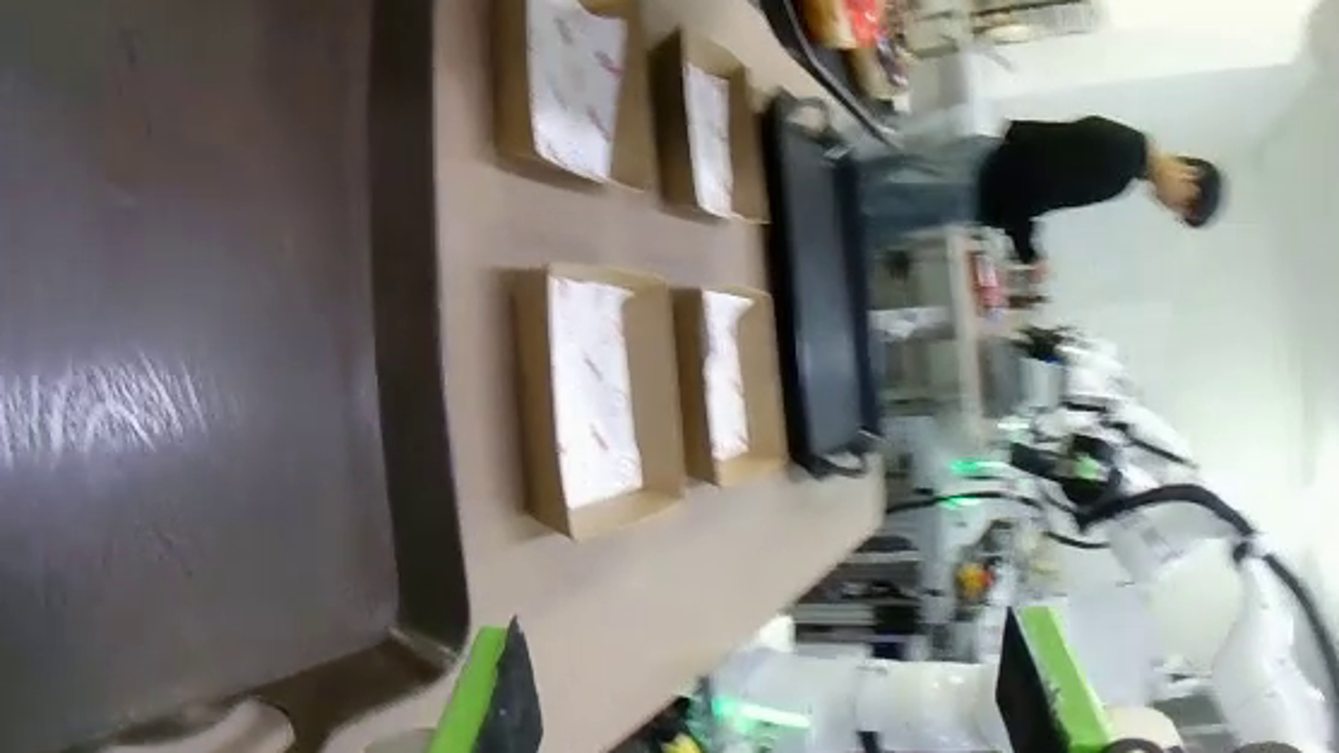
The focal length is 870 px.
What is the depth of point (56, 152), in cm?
21.4
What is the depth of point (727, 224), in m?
0.738
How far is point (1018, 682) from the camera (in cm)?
12.1
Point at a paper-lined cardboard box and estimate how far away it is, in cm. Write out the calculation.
Position in the image: (563, 395)
Edges: (589, 267), (609, 531)
Size in pixels = √((609 − 589)² + (531 − 267)²) = 265 px
Actual size ≈ 15.5 cm
Depth = focal length × actual size / size in pixels = 870 × 15.5 / 265 = 50.9 cm
